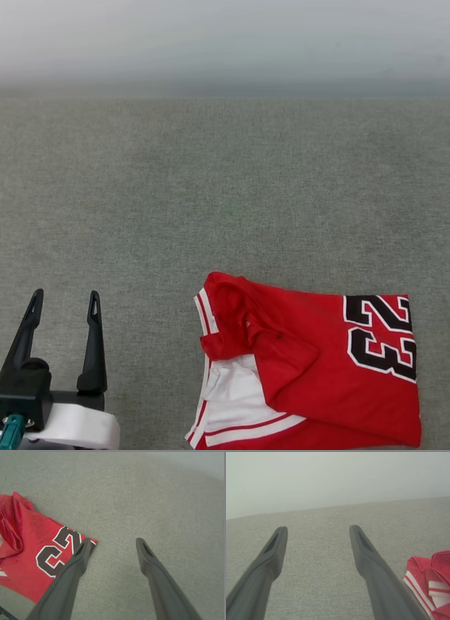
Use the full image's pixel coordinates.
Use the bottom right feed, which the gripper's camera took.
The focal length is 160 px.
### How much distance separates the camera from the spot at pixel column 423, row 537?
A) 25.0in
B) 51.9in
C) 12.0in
C

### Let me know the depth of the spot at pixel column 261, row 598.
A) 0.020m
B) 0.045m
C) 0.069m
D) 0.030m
C

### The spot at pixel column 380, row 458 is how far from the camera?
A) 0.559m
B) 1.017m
A

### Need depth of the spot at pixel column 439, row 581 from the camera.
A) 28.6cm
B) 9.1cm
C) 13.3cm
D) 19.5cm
D

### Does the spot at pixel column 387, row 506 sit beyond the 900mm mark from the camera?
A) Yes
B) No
B

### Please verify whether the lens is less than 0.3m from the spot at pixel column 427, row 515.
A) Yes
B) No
B

